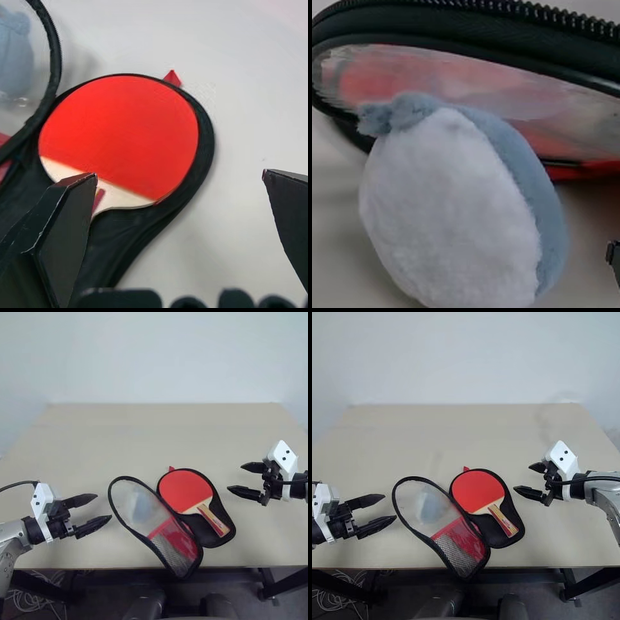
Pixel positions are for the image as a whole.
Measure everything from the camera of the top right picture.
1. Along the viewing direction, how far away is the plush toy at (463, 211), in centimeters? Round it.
14 cm
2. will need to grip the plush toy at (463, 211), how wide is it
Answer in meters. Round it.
0.08 m
